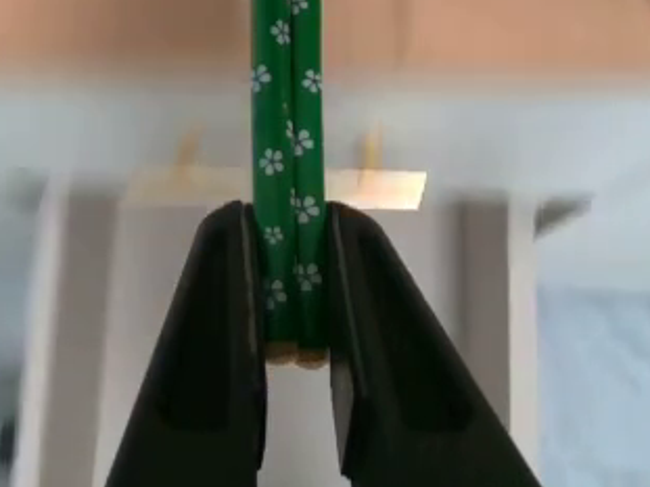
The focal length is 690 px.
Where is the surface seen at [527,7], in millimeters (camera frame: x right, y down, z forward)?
(71, -84, 252)

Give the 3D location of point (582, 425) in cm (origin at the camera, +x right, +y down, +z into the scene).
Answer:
(34.1, 24.5, 96.9)

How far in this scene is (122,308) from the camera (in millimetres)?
603

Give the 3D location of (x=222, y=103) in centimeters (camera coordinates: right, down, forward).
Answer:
(-3.9, -5.3, 25.6)

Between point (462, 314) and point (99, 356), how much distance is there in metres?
0.317

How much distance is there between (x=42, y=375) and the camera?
472 millimetres

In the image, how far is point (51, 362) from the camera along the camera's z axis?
0.480m

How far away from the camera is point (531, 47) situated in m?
0.249

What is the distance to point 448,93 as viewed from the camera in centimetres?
25.1

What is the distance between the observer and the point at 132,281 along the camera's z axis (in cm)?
60.5

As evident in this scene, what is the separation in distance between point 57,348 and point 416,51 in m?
0.364

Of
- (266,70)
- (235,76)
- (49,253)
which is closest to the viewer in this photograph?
(266,70)

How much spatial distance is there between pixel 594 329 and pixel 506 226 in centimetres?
53.9

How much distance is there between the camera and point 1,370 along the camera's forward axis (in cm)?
96.5

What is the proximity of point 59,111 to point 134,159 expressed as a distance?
59 mm

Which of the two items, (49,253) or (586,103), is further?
(49,253)

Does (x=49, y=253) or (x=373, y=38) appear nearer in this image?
(x=373, y=38)

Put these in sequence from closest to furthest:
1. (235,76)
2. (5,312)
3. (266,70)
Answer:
(266,70), (235,76), (5,312)

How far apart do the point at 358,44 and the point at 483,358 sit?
0.347 m

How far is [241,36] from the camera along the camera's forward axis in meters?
0.248

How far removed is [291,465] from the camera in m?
0.583

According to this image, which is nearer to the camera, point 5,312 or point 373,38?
point 373,38

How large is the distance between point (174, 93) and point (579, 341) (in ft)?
2.787
